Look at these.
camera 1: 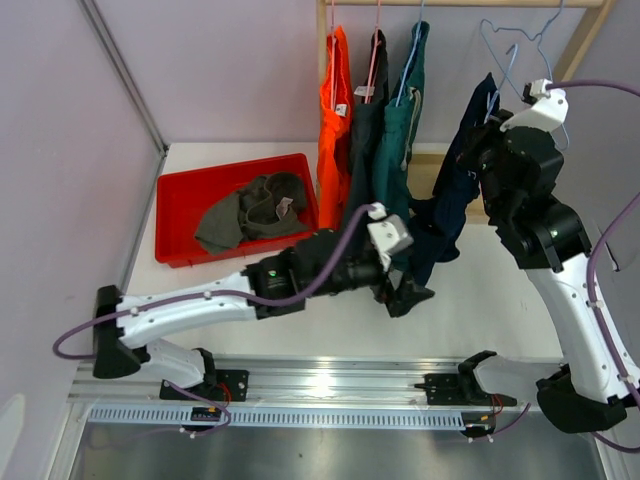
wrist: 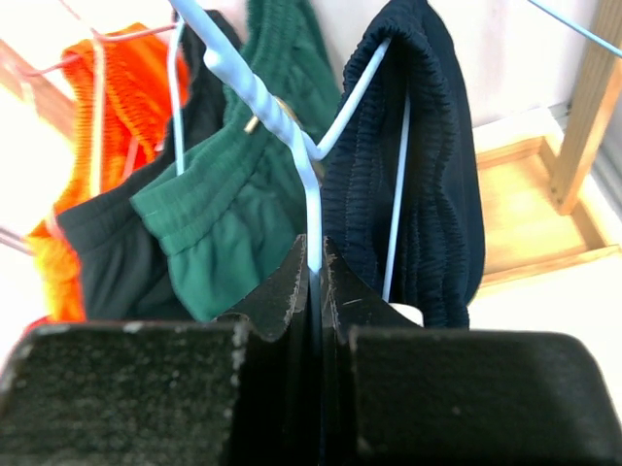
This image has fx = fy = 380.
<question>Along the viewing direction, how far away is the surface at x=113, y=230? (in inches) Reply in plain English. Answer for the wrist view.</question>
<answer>Maybe 10.0 inches.</answer>
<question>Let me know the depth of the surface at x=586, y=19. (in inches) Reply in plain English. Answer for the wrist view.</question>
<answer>The surface at x=586, y=19 sits about 22.6 inches away.</answer>
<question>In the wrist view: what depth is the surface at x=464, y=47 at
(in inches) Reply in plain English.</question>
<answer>I'd say 22.7 inches.</answer>
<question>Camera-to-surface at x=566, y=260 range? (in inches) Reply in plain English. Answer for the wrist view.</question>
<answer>About 20.6 inches.</answer>
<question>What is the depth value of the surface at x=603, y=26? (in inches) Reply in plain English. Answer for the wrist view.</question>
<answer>I'd say 13.5 inches.</answer>
